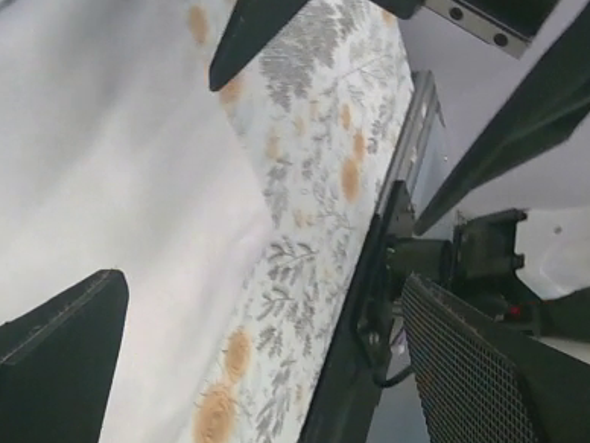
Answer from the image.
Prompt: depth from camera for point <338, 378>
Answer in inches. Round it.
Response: 20 inches

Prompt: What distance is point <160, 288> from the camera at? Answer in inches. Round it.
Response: 12 inches

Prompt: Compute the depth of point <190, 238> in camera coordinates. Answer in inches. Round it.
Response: 13 inches

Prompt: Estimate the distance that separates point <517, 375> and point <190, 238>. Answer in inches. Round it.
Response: 10 inches

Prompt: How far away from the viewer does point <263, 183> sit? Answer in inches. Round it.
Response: 16 inches

